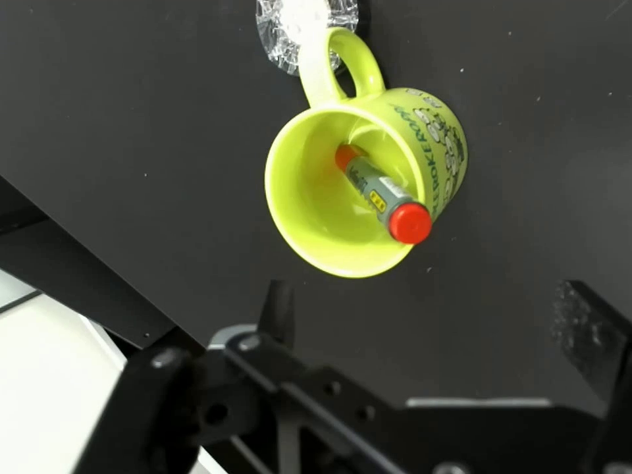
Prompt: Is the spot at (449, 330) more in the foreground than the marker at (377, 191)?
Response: no

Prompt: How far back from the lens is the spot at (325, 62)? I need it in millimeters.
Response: 234 millimeters

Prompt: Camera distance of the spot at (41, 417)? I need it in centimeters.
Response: 88.1 centimeters

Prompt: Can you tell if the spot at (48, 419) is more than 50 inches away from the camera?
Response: no

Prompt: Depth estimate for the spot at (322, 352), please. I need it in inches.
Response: 16.1 inches

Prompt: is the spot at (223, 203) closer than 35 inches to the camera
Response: yes

